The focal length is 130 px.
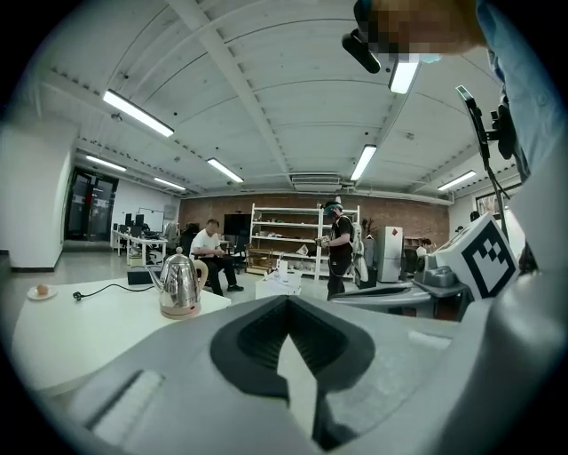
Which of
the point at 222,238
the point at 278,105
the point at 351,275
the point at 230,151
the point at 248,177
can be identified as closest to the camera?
the point at 278,105

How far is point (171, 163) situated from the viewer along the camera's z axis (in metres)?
2.90

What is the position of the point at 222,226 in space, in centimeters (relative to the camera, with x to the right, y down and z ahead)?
(-231.1, -13.3, 463.3)

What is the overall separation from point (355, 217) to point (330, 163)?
64.02 inches

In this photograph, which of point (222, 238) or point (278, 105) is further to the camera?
point (222, 238)

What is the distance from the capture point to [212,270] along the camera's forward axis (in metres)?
1.82

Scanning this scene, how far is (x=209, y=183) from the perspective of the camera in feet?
14.29

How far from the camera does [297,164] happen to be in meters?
3.13

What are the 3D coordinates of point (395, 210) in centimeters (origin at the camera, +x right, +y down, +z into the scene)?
(340.5, -61.2, 349.4)

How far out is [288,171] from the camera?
3376 millimetres

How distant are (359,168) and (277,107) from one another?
1.82m

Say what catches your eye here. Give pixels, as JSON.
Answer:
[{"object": "brick wall", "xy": [413, 215]}]

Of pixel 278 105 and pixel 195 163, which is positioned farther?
pixel 195 163

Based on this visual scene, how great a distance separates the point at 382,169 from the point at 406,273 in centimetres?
292.0

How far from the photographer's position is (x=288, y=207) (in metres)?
4.27

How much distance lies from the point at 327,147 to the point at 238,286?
3160 mm

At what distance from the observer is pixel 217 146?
2419mm

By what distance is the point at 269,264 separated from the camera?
12.050ft
